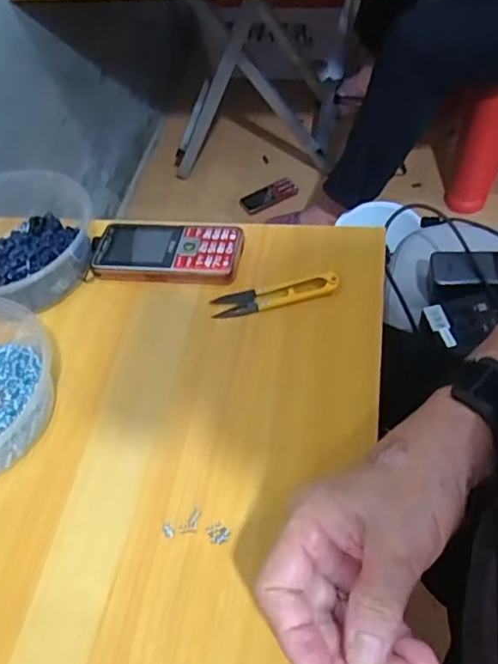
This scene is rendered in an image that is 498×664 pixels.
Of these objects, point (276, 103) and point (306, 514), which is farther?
point (276, 103)

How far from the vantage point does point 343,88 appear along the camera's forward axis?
4.763ft

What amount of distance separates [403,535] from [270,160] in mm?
1266

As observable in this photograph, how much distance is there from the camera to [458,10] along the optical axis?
34.32 inches

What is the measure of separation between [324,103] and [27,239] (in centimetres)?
112.5

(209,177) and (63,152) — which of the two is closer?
(63,152)

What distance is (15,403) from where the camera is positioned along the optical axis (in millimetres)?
439

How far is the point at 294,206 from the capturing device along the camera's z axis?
4.392ft

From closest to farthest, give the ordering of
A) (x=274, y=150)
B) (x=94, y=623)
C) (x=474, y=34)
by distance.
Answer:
(x=94, y=623), (x=474, y=34), (x=274, y=150)

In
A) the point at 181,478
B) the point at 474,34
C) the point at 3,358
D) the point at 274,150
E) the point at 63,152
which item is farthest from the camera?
the point at 274,150

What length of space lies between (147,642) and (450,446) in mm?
212

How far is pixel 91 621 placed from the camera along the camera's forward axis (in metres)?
0.364

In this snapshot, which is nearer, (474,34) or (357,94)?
(474,34)

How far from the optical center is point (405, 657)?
0.278 m

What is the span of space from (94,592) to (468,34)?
0.951 metres

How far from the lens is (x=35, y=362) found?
1.493ft

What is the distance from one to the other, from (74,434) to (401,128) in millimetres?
842

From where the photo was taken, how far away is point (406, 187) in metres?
1.285

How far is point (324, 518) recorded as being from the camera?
0.279 m

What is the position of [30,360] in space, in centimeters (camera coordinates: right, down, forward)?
(-16.3, 2.1, 45.9)

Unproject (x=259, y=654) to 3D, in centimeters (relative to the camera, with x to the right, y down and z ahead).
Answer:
(0.7, 18.3, 33.4)

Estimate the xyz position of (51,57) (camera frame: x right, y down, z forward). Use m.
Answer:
(-0.355, -0.501, 1.091)

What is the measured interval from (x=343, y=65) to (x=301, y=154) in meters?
0.350
